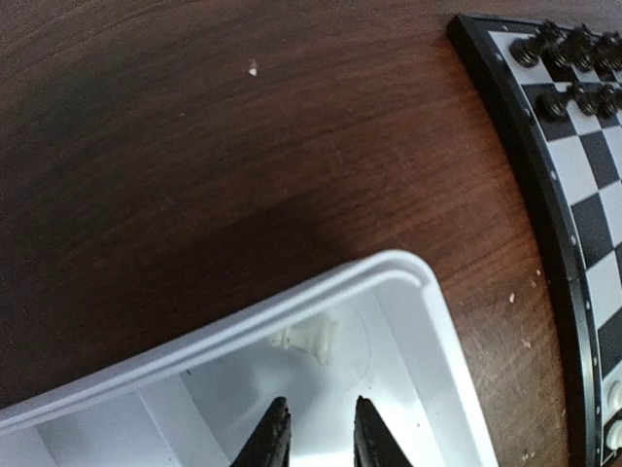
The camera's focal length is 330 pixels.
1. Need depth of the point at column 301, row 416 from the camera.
About 10.8cm.
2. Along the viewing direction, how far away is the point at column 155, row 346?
About 10.6cm.
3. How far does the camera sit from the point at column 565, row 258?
About 12.1cm.
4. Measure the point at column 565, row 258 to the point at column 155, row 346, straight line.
About 17.6cm.
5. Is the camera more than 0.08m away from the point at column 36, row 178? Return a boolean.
True
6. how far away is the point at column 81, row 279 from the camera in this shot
About 10.4cm.
